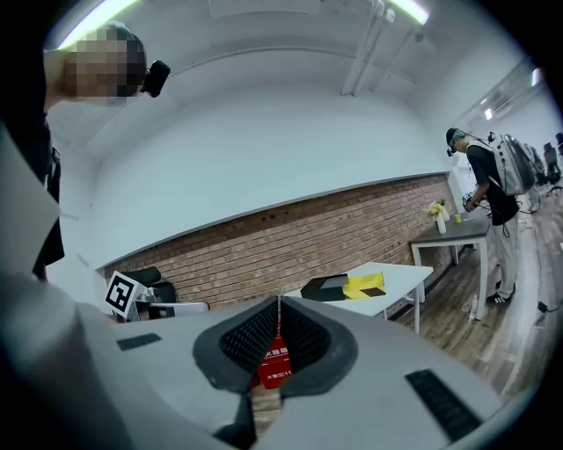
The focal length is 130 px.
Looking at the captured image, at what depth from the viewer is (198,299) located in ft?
3.069

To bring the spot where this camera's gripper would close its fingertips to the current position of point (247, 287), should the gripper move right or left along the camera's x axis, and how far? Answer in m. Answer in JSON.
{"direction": "left", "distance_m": 0.256}

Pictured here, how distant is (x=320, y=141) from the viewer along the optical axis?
1.070 m

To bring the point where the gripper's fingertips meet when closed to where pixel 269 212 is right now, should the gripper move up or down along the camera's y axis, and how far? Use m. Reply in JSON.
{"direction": "up", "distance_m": 0.190}

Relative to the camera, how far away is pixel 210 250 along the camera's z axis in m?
1.009

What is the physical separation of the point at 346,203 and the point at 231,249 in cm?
106.0

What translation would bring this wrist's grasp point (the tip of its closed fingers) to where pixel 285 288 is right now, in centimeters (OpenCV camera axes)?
(3.9, 41.3, 87.8)

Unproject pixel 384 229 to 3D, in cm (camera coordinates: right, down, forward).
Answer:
(99.7, 0.8, 109.6)

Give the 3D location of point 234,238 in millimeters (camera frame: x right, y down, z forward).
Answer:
(-377, 78, 1034)

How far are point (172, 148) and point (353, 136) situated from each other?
1.784 metres

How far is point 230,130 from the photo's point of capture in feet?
3.324

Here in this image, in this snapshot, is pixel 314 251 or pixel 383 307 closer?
pixel 383 307

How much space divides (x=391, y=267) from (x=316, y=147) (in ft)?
3.696

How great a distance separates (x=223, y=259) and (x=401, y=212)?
5.945 feet

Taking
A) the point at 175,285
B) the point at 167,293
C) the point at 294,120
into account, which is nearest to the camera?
the point at 167,293

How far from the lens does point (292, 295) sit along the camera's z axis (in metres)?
0.902

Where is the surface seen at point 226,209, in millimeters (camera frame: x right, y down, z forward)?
(-398, -140, 920)

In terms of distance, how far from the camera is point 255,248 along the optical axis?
1.028 m

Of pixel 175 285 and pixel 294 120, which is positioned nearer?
pixel 175 285

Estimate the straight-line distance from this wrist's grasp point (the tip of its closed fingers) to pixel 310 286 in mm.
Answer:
747

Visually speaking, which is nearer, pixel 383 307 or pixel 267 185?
pixel 383 307

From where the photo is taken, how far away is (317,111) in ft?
3.755

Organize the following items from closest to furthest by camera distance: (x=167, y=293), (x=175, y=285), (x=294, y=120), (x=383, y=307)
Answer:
(x=383, y=307) < (x=167, y=293) < (x=175, y=285) < (x=294, y=120)

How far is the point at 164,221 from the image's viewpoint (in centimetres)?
87.6

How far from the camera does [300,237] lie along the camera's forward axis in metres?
1.055

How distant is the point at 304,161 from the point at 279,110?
2.298ft

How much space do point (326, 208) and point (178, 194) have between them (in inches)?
49.18
